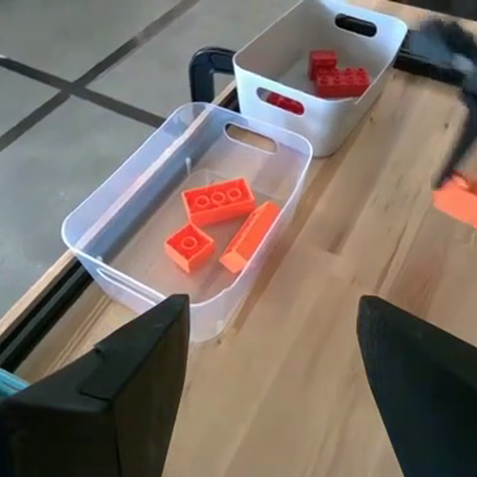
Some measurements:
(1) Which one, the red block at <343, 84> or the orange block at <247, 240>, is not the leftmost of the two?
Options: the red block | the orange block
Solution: the red block
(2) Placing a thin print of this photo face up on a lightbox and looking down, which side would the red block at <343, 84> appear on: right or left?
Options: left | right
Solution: right
